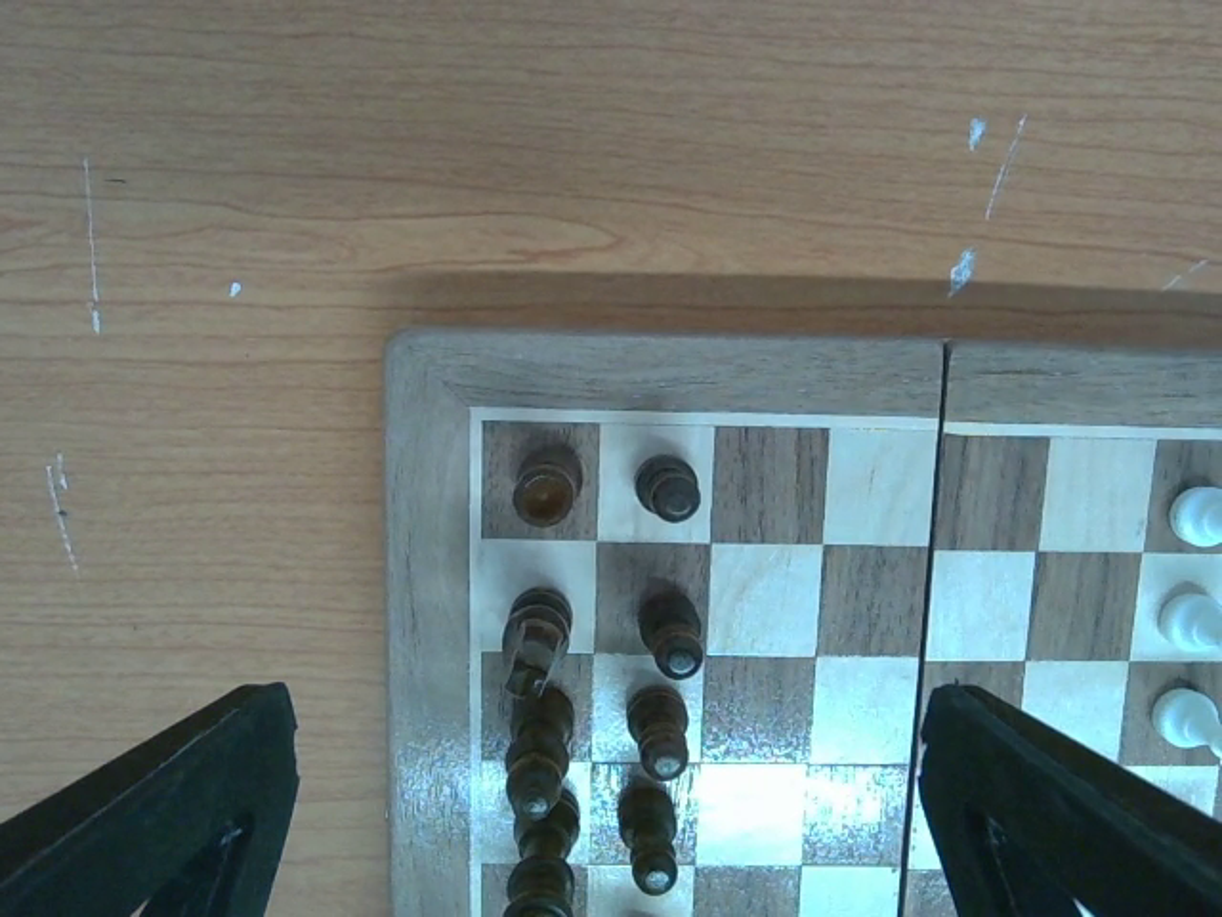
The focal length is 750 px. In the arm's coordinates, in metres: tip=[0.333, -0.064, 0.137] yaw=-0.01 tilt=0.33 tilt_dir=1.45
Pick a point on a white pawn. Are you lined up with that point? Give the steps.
White pawn: at (1198, 507)
Spot straight below the gripper: (594, 554)
Gap right in the image ~ 0.158 m
Gap up in the image ~ 0.012 m
Image right, in the arm's axes = (cos(yaw), sin(yaw)) = (cos(-0.01), sin(-0.01)) = (1.000, -0.010)
Image up, in the arm's axes = (-sin(yaw), cos(yaw)) = (0.010, 1.000)
Move = gap right * image right + gap up * image up = 0.158 * (1.000, -0.010) + 0.012 * (0.010, 1.000) = (0.158, 0.010) m
Target = tip + move = (0.333, -0.064) + (0.158, 0.010) = (0.491, -0.054) m
Distance to move = sqrt(0.158**2 + 0.010**2) = 0.158 m
Lined up (within 0.02 m)? 0.158 >= 0.02, so no
